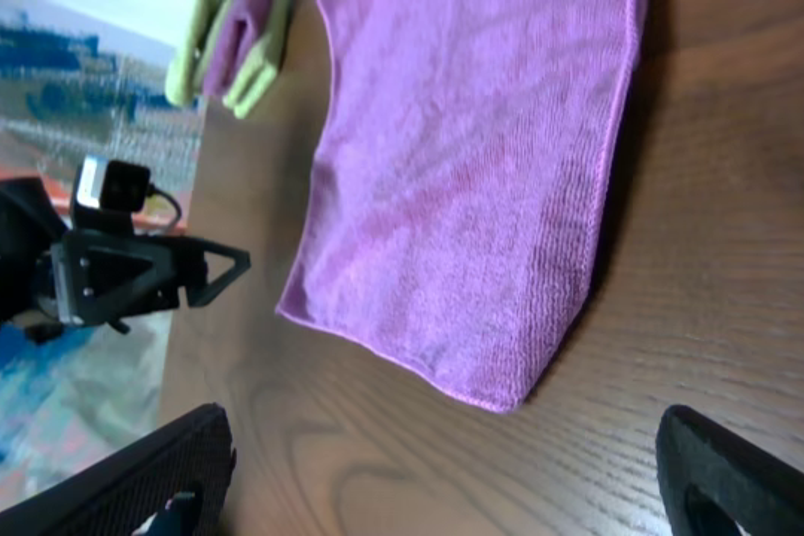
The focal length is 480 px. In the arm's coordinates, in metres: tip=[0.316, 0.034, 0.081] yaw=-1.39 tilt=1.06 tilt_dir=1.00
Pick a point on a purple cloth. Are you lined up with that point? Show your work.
Purple cloth: at (439, 274)
Spot straight below the gripper: (680, 415)
Offset right in the picture ~ -0.121 m
Offset up in the picture ~ 0.064 m
Picture right, in the arm's axes = (cos(yaw), sin(yaw)) = (cos(-1.39), sin(-1.39)) = (0.180, -0.984)
Picture up, in the arm's axes = (-sin(yaw), cos(yaw)) = (0.984, 0.180)
Move = offset right * picture right + offset up * picture up = -0.121 * (0.180, -0.984) + 0.064 * (0.984, 0.180) = (0.041, 0.131) m
New position = tip + move = (0.316, 0.034) + (0.041, 0.131) = (0.357, 0.165) m
Distance to move = sqrt(0.041**2 + 0.131**2) = 0.137 m
Lined up (within 0.02 m)? 0.137 >= 0.02, so no
